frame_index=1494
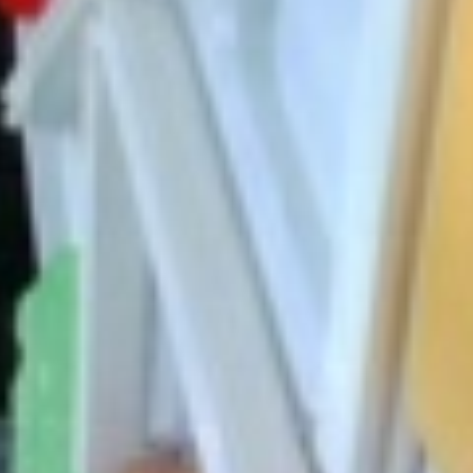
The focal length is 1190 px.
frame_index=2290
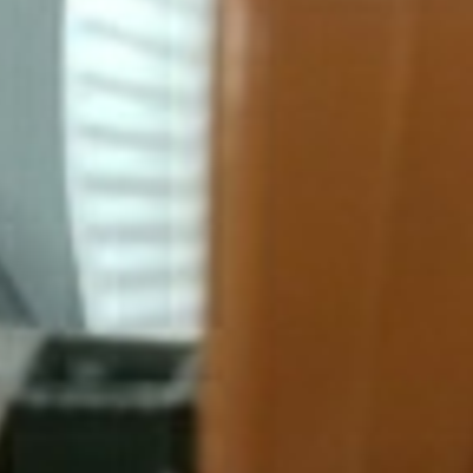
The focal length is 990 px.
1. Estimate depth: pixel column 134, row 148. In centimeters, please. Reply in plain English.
Its depth is about 17.5 centimetres.
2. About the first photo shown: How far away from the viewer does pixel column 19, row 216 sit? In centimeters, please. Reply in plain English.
I'd estimate 71.6 centimetres.
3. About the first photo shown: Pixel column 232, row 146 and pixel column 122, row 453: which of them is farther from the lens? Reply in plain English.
I'd go with pixel column 122, row 453.
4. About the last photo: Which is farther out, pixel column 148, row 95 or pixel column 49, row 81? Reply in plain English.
Probably pixel column 49, row 81.
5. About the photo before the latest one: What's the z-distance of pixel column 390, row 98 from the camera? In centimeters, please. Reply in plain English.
Depth: 10.9 centimetres.
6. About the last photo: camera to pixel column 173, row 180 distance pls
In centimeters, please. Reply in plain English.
Somewhere near 17.4 centimetres.
